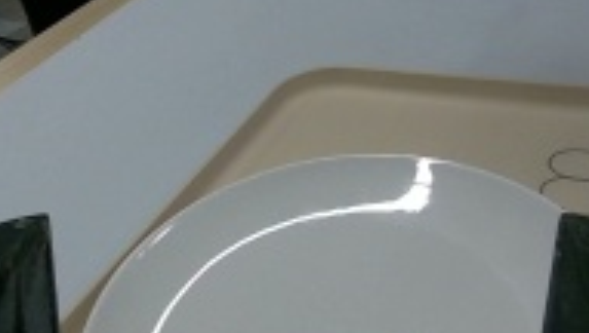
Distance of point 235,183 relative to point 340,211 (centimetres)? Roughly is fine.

A string stretched from point 340,211 to point 235,183 would measure 5 centimetres.

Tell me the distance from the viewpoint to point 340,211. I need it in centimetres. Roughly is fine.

In this image, the depth of point 340,211 is roughly 32 centimetres.

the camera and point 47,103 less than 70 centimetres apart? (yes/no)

Yes

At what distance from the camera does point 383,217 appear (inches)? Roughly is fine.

The z-distance from the camera to point 383,217 is 12 inches.

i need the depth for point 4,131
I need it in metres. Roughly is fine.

Point 4,131 sits 0.45 metres from the camera.

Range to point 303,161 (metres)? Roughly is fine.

The depth of point 303,161 is 0.34 metres.

